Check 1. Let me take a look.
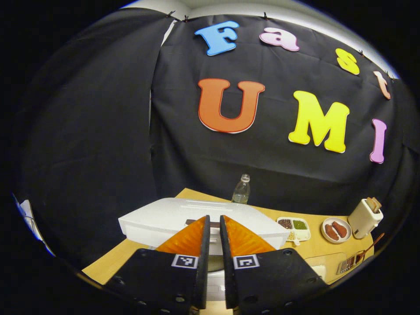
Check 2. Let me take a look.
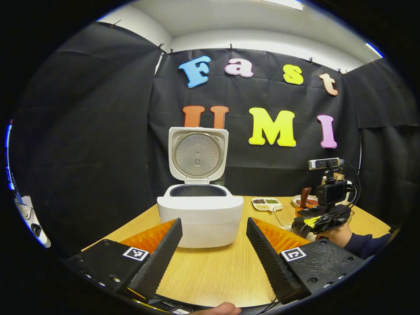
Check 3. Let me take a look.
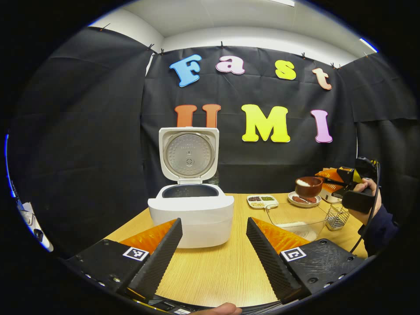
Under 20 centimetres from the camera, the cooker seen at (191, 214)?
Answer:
no
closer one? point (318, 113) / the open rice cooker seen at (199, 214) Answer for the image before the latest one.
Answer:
the open rice cooker seen at (199, 214)
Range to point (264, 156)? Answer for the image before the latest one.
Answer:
86.0 centimetres
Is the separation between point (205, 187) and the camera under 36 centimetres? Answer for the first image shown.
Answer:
no
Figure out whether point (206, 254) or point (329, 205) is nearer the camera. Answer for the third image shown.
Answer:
point (206, 254)
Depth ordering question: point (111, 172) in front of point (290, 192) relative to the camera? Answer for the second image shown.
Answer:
yes
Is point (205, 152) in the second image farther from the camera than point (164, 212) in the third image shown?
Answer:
yes
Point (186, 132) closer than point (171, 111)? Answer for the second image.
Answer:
yes
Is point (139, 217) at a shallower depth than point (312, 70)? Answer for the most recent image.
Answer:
yes
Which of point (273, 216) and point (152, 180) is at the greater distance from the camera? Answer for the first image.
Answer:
point (152, 180)
